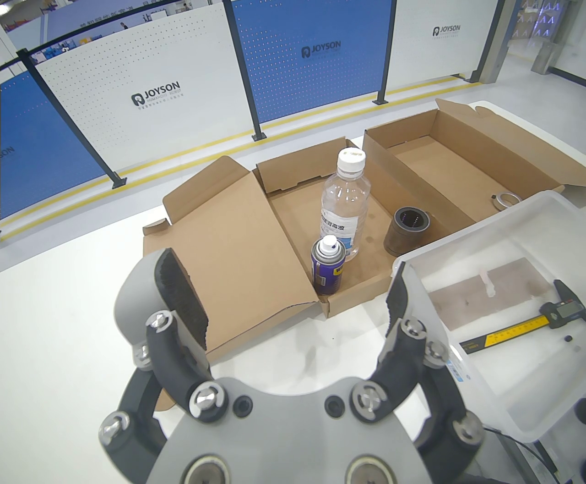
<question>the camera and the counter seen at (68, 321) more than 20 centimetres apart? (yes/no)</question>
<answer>yes</answer>
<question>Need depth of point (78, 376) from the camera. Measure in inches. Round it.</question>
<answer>12 inches</answer>
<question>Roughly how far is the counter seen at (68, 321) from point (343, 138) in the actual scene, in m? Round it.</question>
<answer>0.64 metres</answer>
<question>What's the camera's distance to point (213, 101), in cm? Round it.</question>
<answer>193 centimetres</answer>
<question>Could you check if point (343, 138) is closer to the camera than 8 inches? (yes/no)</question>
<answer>no</answer>
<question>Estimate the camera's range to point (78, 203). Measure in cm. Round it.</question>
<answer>196 centimetres</answer>
